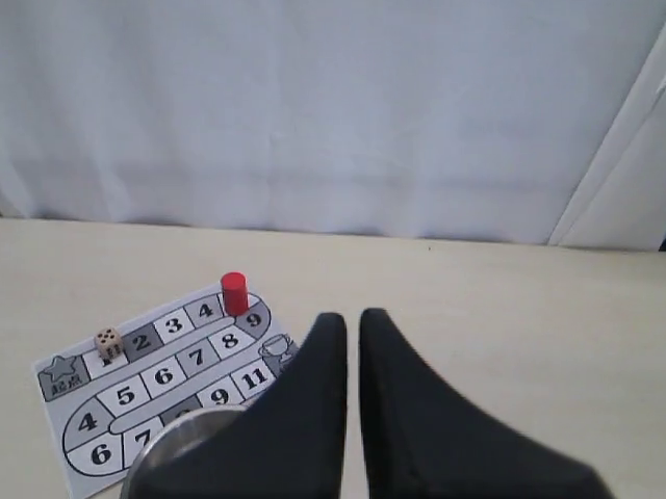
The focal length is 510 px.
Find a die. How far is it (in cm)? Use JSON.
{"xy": [107, 340], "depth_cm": 65.6}
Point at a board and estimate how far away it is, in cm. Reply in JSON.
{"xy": [190, 358], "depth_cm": 67.5}
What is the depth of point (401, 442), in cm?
6.4
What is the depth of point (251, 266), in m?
0.805
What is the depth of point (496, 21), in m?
0.630
